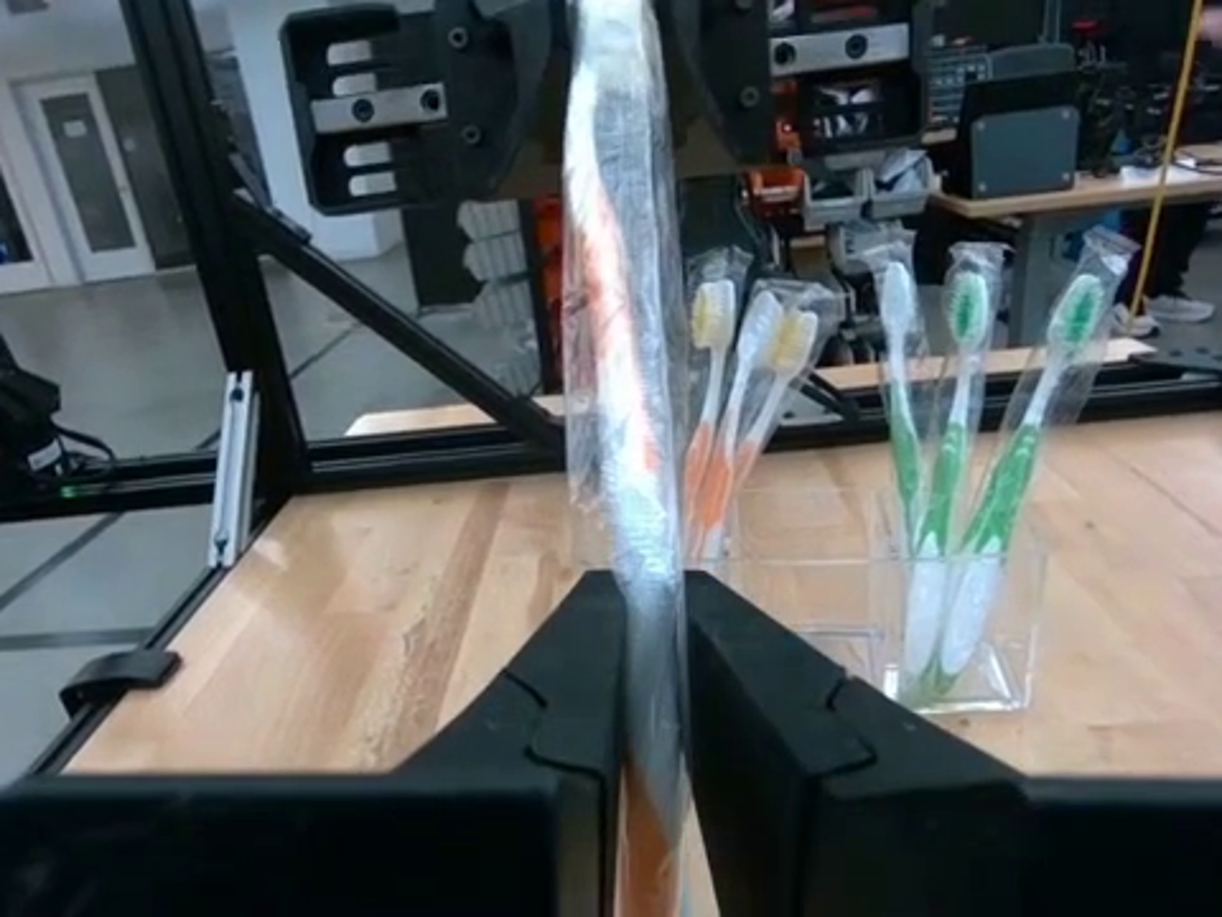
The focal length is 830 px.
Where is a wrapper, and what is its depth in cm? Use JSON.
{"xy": [625, 278], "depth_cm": 12.5}
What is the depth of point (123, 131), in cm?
428.8
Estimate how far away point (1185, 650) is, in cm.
36.4
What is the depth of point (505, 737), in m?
0.063
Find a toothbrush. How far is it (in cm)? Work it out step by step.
Pixel: (1073, 329)
Edge pixels: (940, 673), (1090, 276)
Size in pixels = √((1090 − 940)² + (673 − 276)²) = 424 px
Physical size ≈ 17.0 cm
Depth = focal length × physical size ÷ size in pixels = 830 × 17.0 ÷ 424 = 33.3 cm
